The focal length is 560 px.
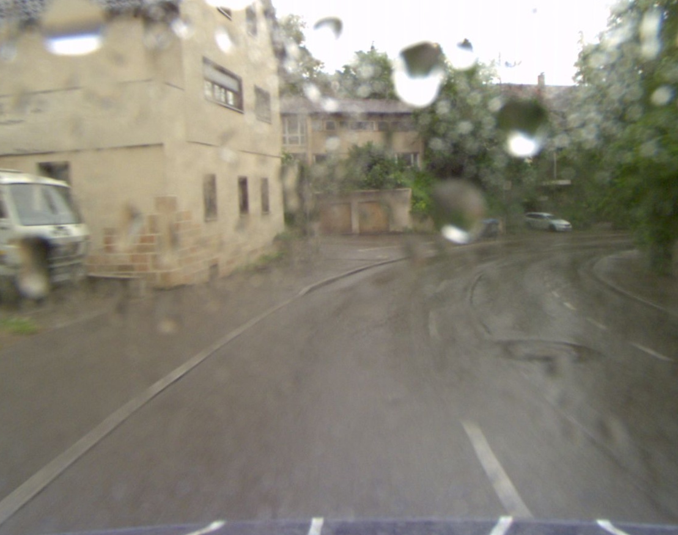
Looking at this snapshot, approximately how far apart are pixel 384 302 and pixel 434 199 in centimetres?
2958

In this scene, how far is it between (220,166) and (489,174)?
34.6 m

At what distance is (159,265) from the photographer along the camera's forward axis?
12.5m

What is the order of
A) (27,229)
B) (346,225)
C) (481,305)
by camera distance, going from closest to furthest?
(27,229)
(481,305)
(346,225)

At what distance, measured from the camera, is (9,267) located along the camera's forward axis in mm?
8574

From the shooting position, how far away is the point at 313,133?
4395 centimetres

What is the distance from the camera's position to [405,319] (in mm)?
10018

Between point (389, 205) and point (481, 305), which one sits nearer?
point (481, 305)

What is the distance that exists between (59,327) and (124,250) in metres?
4.20

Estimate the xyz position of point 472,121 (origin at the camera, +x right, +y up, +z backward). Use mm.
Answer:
(10725, 11868, -44799)

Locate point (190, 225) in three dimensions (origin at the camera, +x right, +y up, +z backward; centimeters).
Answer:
(-364, 103, -1344)

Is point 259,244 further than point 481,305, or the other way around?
point 259,244

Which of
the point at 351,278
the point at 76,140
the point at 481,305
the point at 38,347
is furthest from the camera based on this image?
the point at 351,278

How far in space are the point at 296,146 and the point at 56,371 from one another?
1492 inches

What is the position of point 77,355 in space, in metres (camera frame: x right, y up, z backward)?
(-3.37, -1.12, -7.11)

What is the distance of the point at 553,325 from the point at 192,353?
19.0 feet

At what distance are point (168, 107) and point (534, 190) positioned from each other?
36252mm

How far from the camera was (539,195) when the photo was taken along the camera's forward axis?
1787 inches

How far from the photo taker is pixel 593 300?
489 inches

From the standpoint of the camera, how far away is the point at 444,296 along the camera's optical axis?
13.0 m

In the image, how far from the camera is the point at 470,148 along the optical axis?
45.4 metres

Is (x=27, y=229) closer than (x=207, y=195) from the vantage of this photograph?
Yes

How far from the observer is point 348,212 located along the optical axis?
3954cm
